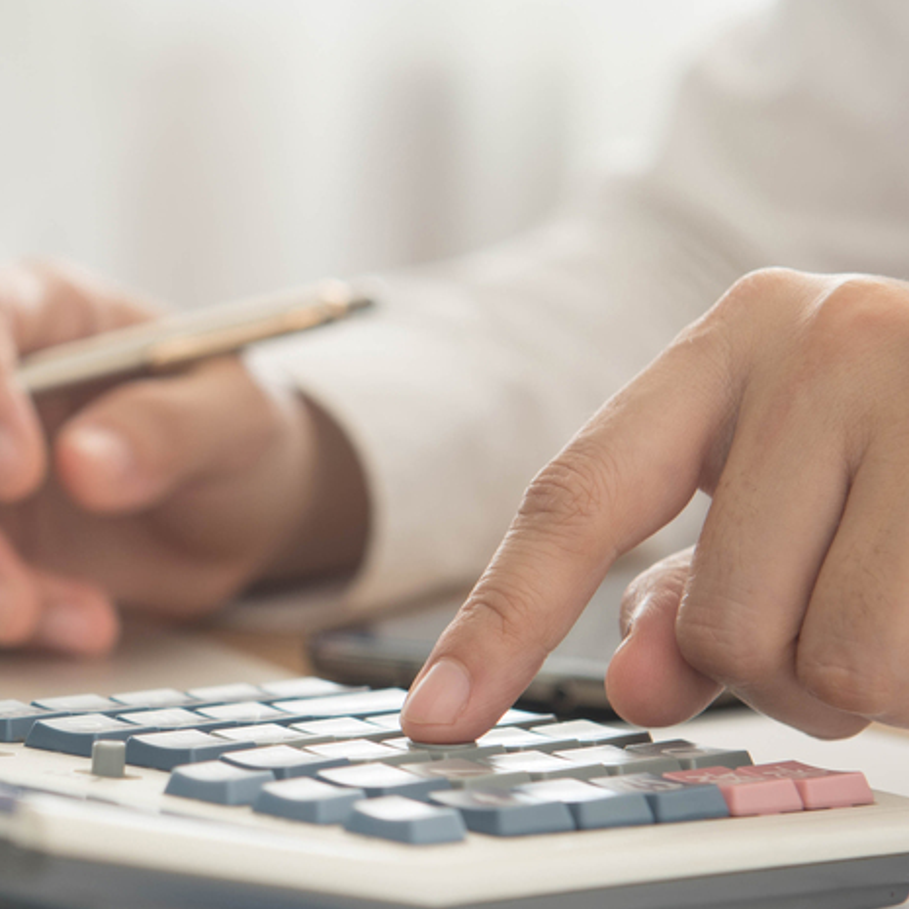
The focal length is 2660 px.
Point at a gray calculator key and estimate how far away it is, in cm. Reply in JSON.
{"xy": [507, 814], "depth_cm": 29.6}
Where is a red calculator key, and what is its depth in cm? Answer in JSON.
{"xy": [747, 788], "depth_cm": 32.1}
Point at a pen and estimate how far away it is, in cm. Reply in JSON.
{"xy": [126, 354], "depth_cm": 59.8}
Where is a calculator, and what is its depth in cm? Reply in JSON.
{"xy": [249, 833], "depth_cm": 27.7}
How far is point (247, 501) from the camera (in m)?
0.639
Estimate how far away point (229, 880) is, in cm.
26.9
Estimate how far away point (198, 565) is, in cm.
64.6
